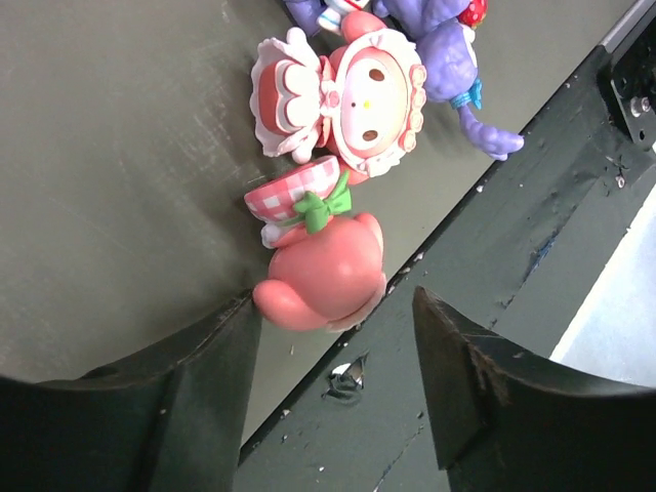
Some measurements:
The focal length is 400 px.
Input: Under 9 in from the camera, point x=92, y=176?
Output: Yep
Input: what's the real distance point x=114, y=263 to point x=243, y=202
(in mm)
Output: Roughly 49 mm
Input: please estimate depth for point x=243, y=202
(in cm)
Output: Roughly 15.3 cm
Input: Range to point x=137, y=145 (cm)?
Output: Roughly 13.4 cm
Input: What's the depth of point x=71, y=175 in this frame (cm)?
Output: Roughly 12.5 cm
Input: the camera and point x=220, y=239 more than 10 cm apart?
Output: Yep
